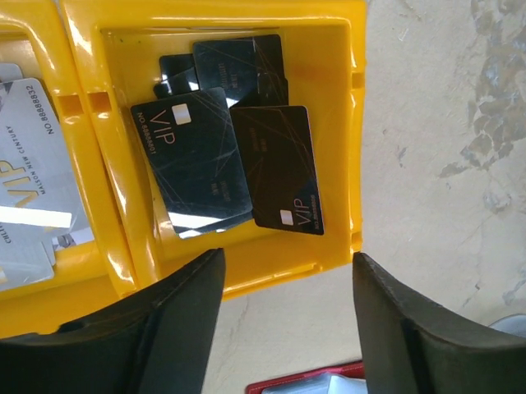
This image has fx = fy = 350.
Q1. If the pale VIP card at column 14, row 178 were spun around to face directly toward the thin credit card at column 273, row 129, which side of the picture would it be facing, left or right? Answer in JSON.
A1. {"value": "right"}

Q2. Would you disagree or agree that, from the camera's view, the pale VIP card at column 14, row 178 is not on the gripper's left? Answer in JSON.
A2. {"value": "disagree"}

